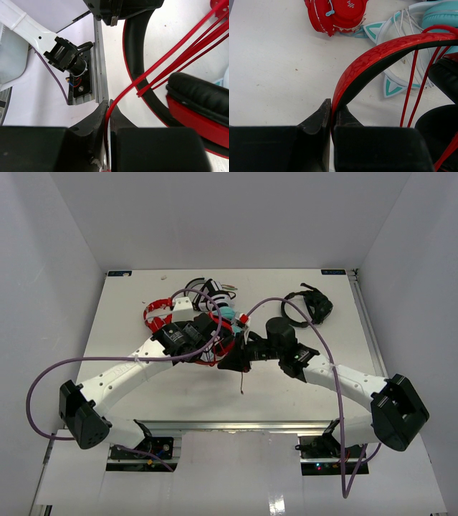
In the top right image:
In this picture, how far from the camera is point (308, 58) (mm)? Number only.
364
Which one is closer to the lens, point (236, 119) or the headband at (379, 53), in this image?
headband at (379, 53)
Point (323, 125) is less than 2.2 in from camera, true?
no
